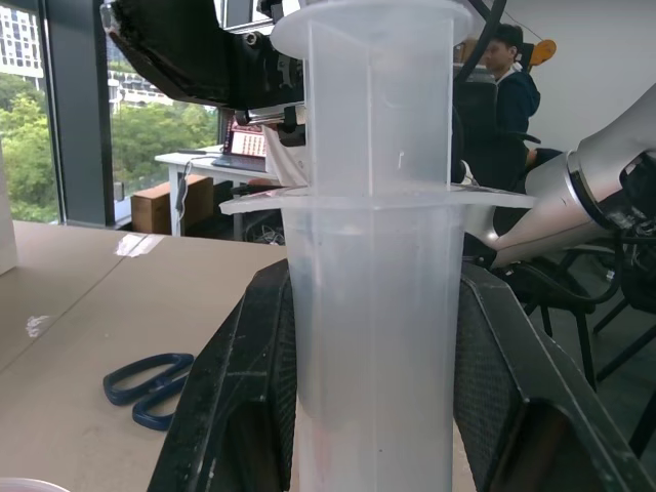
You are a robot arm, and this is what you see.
Q: Give the depth of the spot at pixel (239, 316) relative to the camera. Report lengths in inches. Digits only.
A: 2.9
Q: quick q: the spot at pixel (18, 318) farther from cam than the spot at pixel (280, 301)?
A: Yes.
Q: What's the camera depth reading for the spot at pixel (357, 264), in inches? Digits only.
A: 2.9
Q: Judging from the image, how far is the spot at pixel (2, 376) from the spot at pixel (239, 316), in inches? Digits only.
A: 13.8
